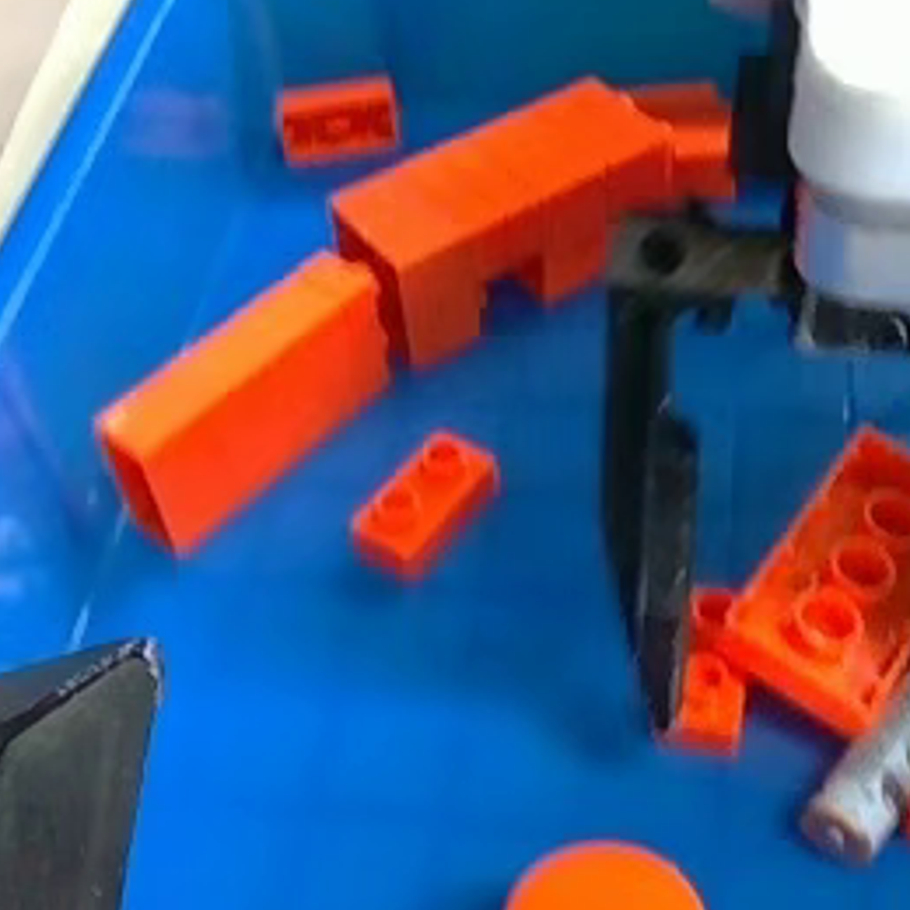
I'm curious how long the hollow orange brick at (449,477) is. Answer in a sentence.
End to end, the hollow orange brick at (449,477) spans about 0.031 meters.
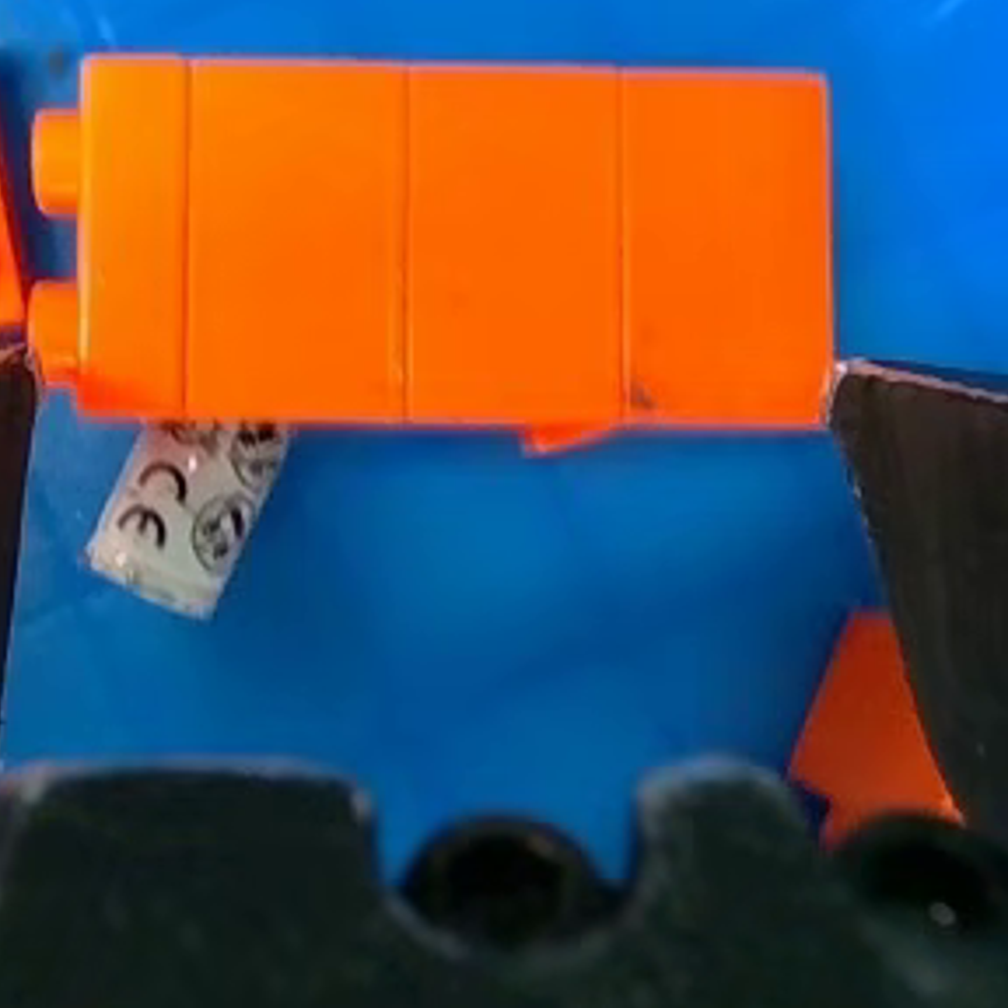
I'm curious how long the long orange block at (561,253) is. Answer in a sentence.
End to end, the long orange block at (561,253) spans about 0.059 meters.
